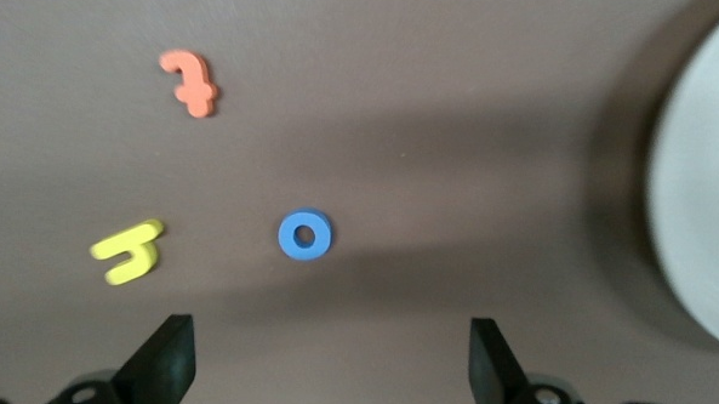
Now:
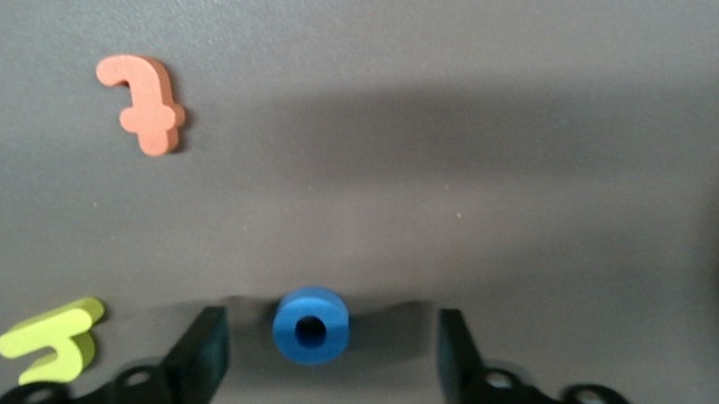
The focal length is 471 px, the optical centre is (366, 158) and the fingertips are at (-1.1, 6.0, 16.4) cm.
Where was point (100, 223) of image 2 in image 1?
[160, 166]
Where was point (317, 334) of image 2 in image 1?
[309, 237]
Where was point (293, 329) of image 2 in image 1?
[292, 234]
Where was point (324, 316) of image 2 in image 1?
[313, 225]
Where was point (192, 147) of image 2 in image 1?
[222, 112]
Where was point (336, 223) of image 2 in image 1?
[320, 162]
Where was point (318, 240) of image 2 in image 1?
[308, 174]
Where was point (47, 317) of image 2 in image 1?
[126, 231]
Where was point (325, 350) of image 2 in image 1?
[315, 249]
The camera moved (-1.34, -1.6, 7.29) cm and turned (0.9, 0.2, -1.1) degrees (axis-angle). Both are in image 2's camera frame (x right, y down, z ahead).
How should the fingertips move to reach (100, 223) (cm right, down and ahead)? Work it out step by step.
Match in image 1: (160, 166)
Lens distortion: small
Corrected for the turn = (160, 166) rotated by (-0.9, -0.2, 1.1) degrees = (158, 169)
Disparity in x = 158 - 100 = 58 px
Pixels from centre = 158 - 366 = -208 px
Depth = (focal length * move right - pixels from centre * move ahead) / disparity = (471 * (-1.34) - (-208) * 7.29) / 58 = (-631.14 - (-1516.32)) / 58 = 885.18 / 58 = 15.3 cm
Right of the camera: about -8.8 cm
Down from the camera: about 2.1 cm
Offset = (right, down, depth) - fingertips = (-8.8, 2.1, 15.3) - (-1.1, 6.0, 16.4) = (-7.7, -3.9, -1.1) cm
Is that point where the fingertips would close? no
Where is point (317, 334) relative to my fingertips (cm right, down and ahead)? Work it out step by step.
Match in image 1: (309, 237)
Lens distortion: small
Corrected for the turn = (309, 237) rotated by (-0.9, -0.2, 1.1) degrees = (306, 244)
Disparity in y = 244 - 334 = -90 px
Pixels from centre = 244 - 158 = 86 px
Depth = (focal length * move down - pixels from centre * move ahead) / disparity = (471 * (-1.6) - 86 * 7.29) / (-90) = (-753.6 - 626.94) / (-90) = -1380.54 / (-90) = 15.3 cm
Right of the camera = (x - centre x) * depth / focal length = (317 - 366) * 15.3 / 471 = -1.6 cm
Down from the camera = (y - centre y) * depth / focal length = (334 - 158) * 15.3 / 471 = 5.7 cm
Offset = (right, down, depth) - fingertips = (-1.6, 5.7, 15.3) - (-1.1, 6.0, 16.4) = (-0.5, -0.3, -1.1) cm
Is that point where the fingertips would close? yes
